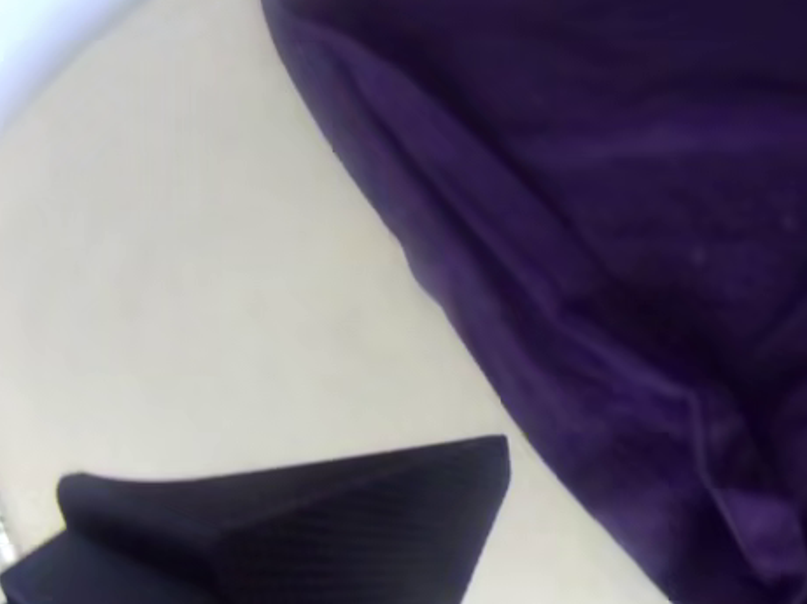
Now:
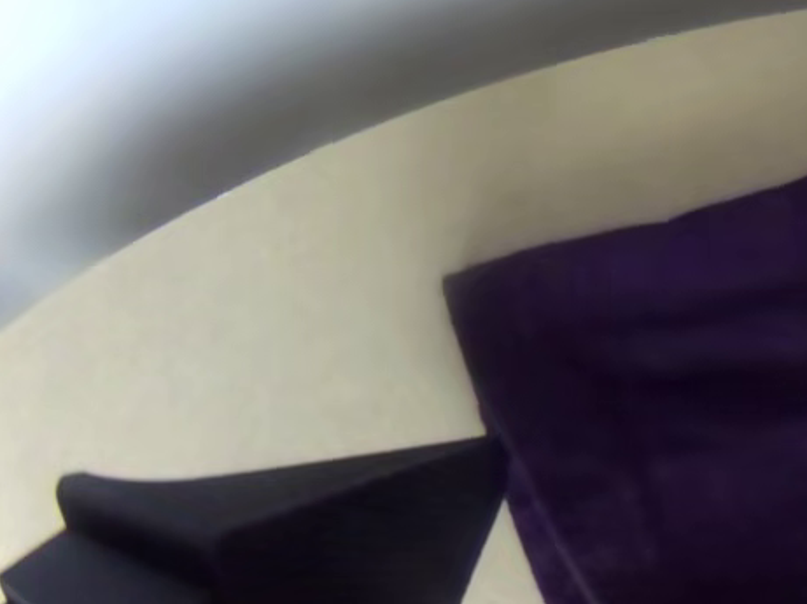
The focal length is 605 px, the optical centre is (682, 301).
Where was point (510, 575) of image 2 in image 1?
[264, 41]
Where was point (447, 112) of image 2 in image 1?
out of view
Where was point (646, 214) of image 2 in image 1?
out of view
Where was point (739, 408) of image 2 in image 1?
out of view
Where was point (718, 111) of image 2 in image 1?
out of view
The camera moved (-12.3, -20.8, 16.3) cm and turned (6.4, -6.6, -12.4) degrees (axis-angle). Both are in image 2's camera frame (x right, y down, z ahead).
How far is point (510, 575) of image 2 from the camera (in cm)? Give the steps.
Same point in image 1: (264, 41)
Lens distortion: too large to triangulate
Depth ≈ 11.6 cm
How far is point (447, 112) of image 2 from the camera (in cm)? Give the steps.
Same point in image 1: out of view, so can't triangulate
Depth ≈ 15.2 cm
